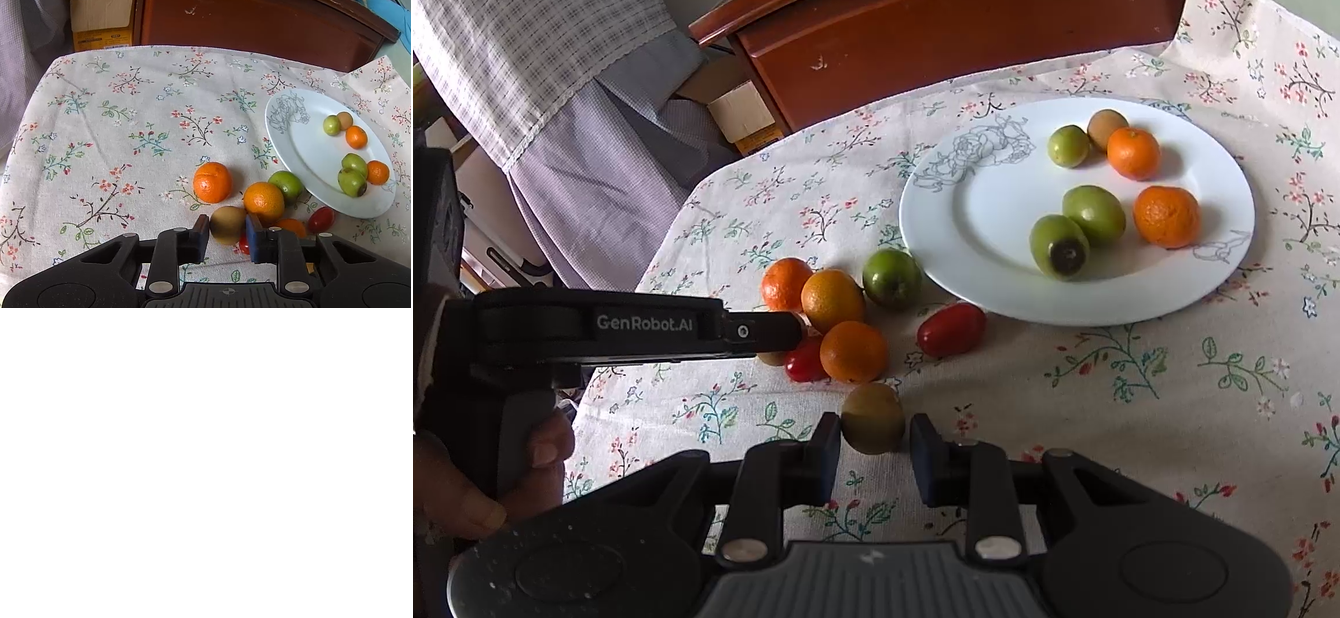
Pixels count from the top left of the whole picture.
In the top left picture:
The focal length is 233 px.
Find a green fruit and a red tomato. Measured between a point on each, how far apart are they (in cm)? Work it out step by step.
Green fruit: pixel (286, 187), depth: about 19.5 cm
Red tomato: pixel (321, 219), depth: about 19.5 cm
Offset in the image plane: about 4.6 cm
Depth offset = 19.5 - 19.5 = 0.0 cm
Total distance = sqrt(offset in the image plane^2 + depth offset^2) = sqrt(4.6^2 + 0.0^2) = 4.6 cm
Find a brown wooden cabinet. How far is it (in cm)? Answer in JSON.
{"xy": [260, 17], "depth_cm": 29.5}
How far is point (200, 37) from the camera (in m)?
0.307
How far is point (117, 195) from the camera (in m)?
0.172
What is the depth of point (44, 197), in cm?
14.6
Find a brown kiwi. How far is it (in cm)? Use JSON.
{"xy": [227, 225], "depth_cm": 15.1}
